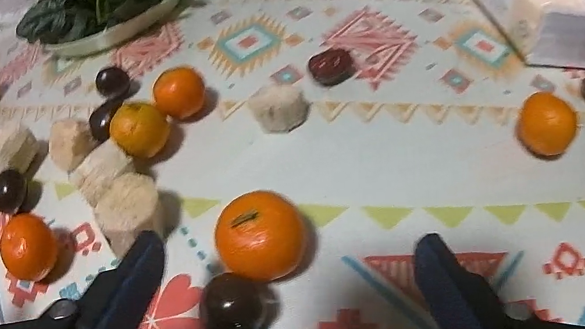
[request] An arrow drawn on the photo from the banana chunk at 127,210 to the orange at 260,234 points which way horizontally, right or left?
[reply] Right
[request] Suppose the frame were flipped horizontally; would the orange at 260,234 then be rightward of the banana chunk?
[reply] No
